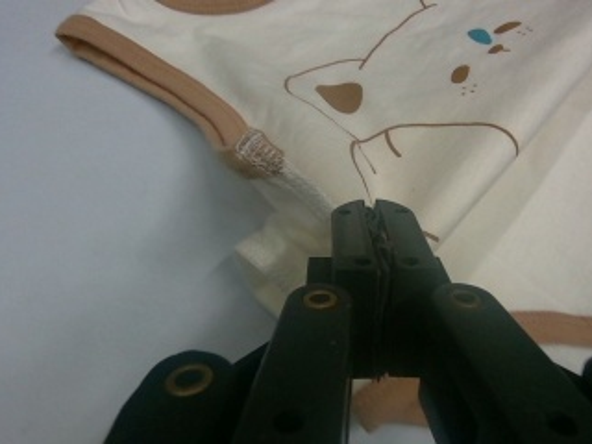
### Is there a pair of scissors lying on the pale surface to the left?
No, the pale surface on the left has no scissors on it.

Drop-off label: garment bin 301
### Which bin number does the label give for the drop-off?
The label gives bin number 301.

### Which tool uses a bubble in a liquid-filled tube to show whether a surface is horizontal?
A spirit level

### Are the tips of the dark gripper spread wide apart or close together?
The gripper's tips are close together.

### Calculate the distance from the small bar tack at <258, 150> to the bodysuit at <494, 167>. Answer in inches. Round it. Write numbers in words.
four inches

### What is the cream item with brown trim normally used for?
Wearing as clothing

